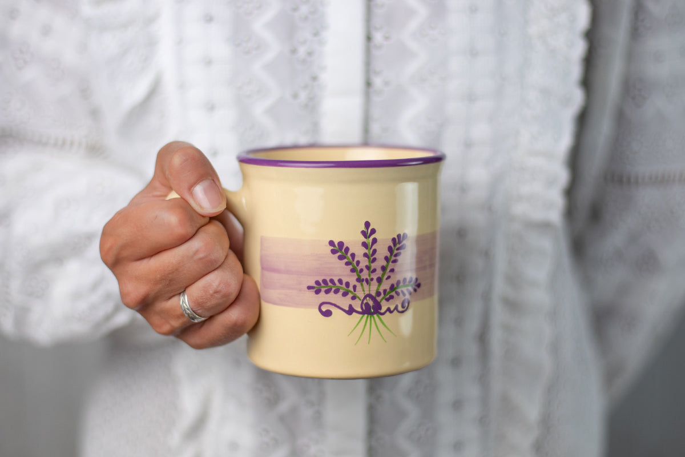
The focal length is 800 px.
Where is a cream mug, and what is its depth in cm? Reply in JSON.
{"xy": [341, 257], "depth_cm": 32.5}
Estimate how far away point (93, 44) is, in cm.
44.8
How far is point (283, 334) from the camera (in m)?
0.34
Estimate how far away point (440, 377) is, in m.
0.46
